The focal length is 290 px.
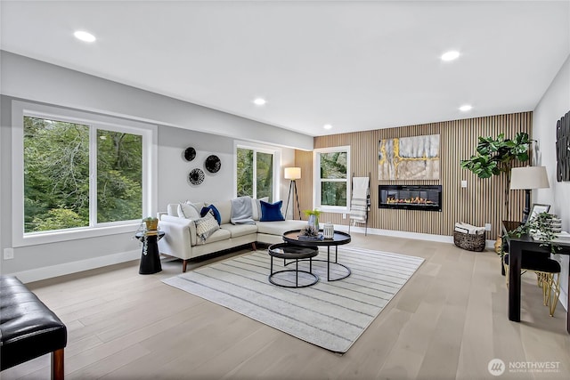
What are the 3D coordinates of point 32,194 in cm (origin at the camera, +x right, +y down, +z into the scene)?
(-309, 5, 349)

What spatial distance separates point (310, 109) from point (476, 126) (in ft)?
10.6

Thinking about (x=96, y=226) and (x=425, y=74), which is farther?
(x=96, y=226)

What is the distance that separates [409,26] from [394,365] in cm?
252

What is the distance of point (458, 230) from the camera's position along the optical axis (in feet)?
17.4

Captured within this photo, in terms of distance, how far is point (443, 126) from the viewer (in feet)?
19.0

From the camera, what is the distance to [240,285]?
333cm

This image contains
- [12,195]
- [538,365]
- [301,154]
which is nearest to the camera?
[538,365]

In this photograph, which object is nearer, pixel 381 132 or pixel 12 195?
pixel 12 195

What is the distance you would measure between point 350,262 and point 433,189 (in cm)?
288

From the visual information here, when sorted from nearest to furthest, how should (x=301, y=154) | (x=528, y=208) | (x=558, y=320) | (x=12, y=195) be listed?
(x=558, y=320) → (x=12, y=195) → (x=528, y=208) → (x=301, y=154)

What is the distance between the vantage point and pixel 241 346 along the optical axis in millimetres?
2107

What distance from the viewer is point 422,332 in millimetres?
2301

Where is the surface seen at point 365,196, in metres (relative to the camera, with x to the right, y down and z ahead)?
(1.88, 0.15, 6.66)

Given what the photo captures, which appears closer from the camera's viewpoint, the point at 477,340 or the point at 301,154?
the point at 477,340

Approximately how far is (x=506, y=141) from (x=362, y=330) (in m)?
4.21

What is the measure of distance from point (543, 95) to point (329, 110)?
9.77 ft

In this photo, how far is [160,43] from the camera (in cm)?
259

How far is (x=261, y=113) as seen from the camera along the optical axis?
5152 mm

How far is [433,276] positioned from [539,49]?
2.67m

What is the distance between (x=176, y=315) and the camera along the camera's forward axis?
8.51ft

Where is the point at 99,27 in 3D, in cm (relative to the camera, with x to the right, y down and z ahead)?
(-151, -133, 232)

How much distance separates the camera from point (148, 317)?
8.39 feet
